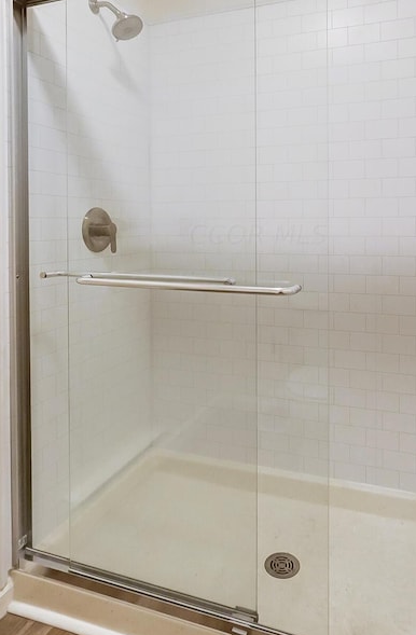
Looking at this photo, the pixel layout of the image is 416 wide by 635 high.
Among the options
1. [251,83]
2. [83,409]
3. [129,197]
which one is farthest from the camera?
[83,409]

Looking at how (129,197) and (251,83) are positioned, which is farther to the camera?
(129,197)

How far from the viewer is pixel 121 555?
1.50 metres

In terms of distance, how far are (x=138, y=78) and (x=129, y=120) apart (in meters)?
0.12

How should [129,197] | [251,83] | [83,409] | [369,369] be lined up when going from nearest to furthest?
1. [251,83]
2. [129,197]
3. [83,409]
4. [369,369]

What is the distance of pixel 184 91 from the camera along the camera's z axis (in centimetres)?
118

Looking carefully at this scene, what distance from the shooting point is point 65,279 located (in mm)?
1487

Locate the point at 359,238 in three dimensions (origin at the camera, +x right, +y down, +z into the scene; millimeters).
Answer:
(632, -330, 1832)

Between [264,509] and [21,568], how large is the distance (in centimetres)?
80

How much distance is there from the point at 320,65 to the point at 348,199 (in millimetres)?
755

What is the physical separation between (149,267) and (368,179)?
1017mm

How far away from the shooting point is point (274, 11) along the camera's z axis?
1.07 metres

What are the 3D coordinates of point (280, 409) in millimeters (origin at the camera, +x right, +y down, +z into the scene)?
(203, 238, 1304)

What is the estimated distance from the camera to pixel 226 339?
126 cm

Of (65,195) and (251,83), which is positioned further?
(65,195)

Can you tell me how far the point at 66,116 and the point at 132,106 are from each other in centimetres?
25

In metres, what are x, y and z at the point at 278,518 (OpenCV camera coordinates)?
(0.20, 0.53, 1.36)

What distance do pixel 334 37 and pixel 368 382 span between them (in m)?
1.43

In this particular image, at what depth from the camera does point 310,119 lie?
45.1 inches

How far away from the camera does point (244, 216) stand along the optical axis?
1177mm

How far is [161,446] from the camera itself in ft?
4.64

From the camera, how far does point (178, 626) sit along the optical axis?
4.48 feet

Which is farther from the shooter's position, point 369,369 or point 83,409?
point 369,369
